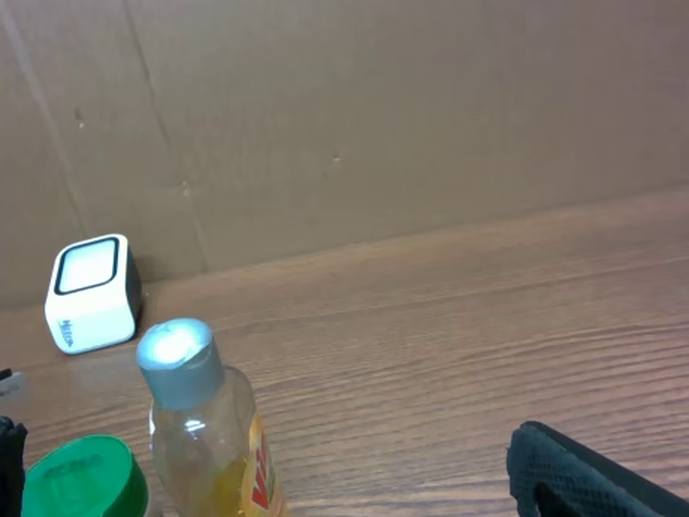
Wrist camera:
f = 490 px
Prompt: If a person nudged the yellow bottle into line with the gripper, toward which side of the image would they nudge it?
Options: right | left
Response: right

Prompt: In the camera image, which side of the silver cap at (178, 356) is the hand on: right or left?
Options: right | left
Response: right

Prompt: If someone slid the yellow bottle over to the silver cap at (178, 356), would it travel up or down in the frame?
Options: up | down
Response: up

